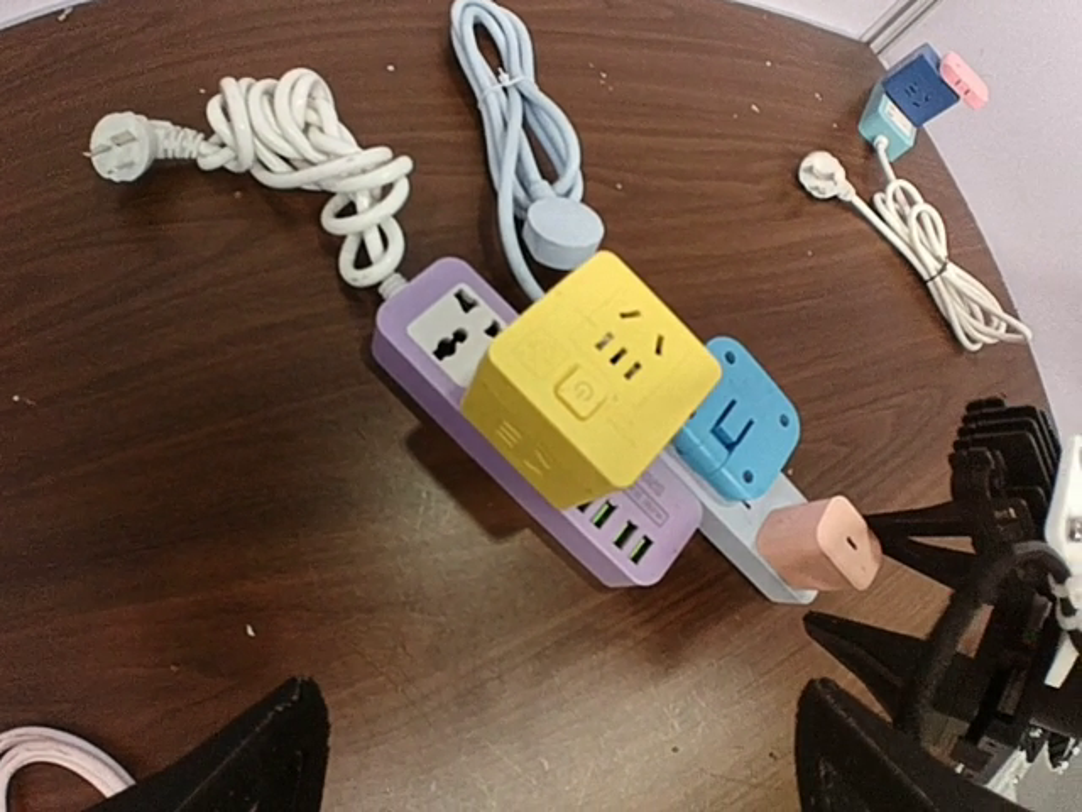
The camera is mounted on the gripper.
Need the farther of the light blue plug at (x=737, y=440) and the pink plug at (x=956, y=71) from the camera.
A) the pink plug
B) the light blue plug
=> A
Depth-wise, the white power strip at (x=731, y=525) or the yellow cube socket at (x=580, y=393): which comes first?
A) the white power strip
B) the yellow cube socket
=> B
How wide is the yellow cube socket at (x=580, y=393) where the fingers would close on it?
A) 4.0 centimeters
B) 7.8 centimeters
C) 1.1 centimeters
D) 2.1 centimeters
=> B
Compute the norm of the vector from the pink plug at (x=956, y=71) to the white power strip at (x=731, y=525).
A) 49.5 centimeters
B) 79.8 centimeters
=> A
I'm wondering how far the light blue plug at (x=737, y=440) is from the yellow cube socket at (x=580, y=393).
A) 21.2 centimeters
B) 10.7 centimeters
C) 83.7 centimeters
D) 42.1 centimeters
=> B
